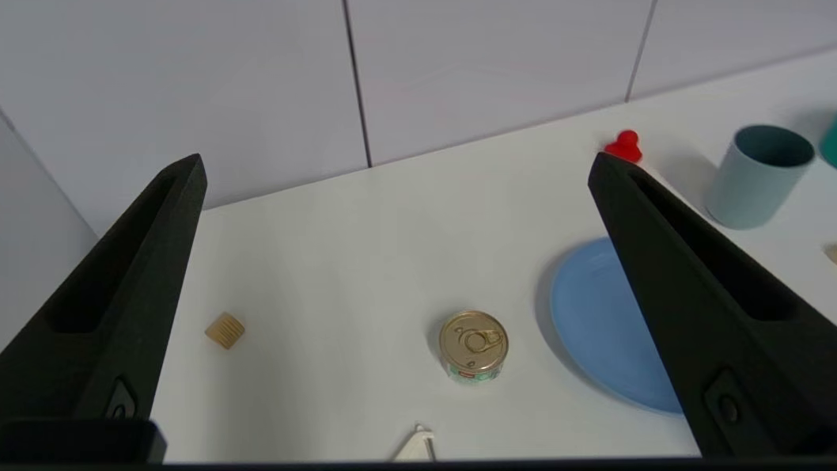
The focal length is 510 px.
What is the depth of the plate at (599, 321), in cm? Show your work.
Actual size ≈ 15.6 cm
Edges: (570, 254), (632, 401)
Size in pixels = √((632 - 570)² + (401 - 254)²) = 160 px
Depth = focal length × actual size / size in pixels = 510 × 15.6 / 160 = 49.7 cm
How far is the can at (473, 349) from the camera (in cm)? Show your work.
Actual size ≈ 6.8 cm
Edges: (473, 310), (473, 382)
Size in pixels = 382 - 310 = 72 px
Depth = focal length × actual size / size in pixels = 510 × 6.8 / 72 = 48.2 cm
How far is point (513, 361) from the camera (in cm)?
50.6
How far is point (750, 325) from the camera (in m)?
0.073
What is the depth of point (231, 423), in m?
0.497
